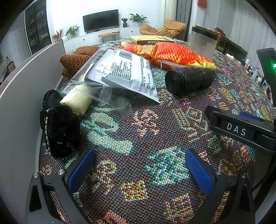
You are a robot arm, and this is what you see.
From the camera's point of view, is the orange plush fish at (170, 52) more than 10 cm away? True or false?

True

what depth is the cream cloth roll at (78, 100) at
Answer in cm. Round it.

12 cm

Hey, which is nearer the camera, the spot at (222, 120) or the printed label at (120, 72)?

The spot at (222, 120)

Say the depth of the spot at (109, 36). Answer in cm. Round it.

185 cm

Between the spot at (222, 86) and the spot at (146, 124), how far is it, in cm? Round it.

23 cm

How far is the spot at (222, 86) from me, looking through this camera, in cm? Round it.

20 cm

